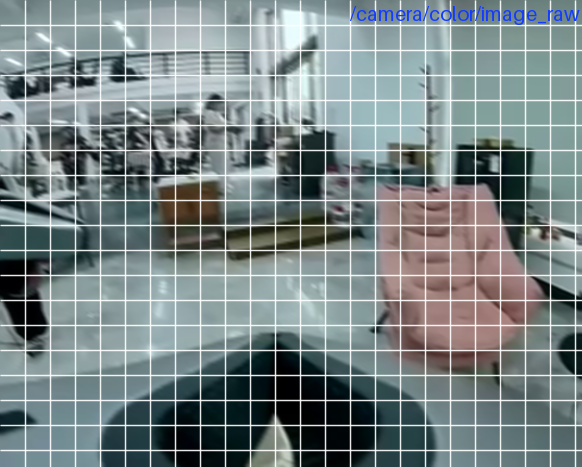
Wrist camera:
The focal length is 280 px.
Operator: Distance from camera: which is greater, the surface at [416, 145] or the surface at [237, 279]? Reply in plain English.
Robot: Of the surface at [416, 145] and the surface at [237, 279], the one farther from the camera is the surface at [416, 145].
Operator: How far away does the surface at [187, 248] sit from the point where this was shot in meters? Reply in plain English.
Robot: The distance from the camera to the surface at [187, 248] is 2.79 m.
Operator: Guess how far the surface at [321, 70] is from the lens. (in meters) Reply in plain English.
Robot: The picture puts the surface at [321, 70] at a depth of 4.09 m.
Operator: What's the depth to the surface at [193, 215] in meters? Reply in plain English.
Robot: The surface at [193, 215] appears at a camera distance of 2.70 m.
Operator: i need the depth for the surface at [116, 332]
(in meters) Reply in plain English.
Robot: Relative to the camera, the surface at [116, 332] sits at a depth of 1.60 m.
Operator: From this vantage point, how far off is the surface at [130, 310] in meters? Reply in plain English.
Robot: The surface at [130, 310] has a depth from the camera of 1.84 m.
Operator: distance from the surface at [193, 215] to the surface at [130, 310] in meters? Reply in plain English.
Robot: As the crow flies, the surface at [193, 215] to the surface at [130, 310] is 1.16 m.
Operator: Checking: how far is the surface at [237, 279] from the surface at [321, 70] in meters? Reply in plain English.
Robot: The distance separating the surface at [237, 279] and the surface at [321, 70] is roughly 3.71 m.
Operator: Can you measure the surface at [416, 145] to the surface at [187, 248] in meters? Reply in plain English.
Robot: The distance separating the surface at [416, 145] and the surface at [187, 248] is roughly 2.64 m.
